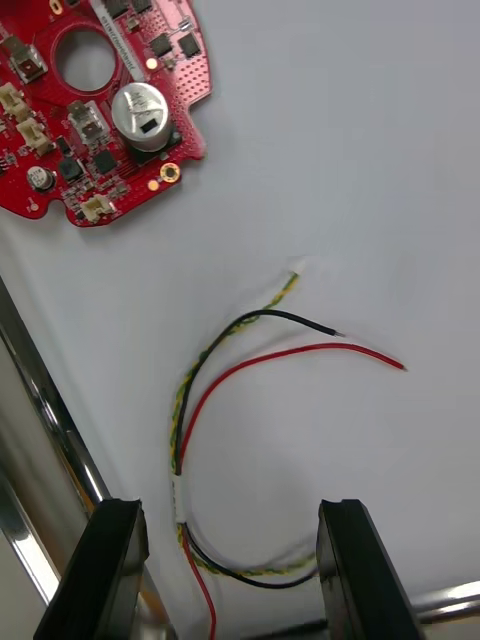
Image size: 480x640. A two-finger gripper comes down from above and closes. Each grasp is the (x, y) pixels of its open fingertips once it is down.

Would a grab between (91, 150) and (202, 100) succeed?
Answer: Yes

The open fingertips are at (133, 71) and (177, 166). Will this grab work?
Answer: Yes

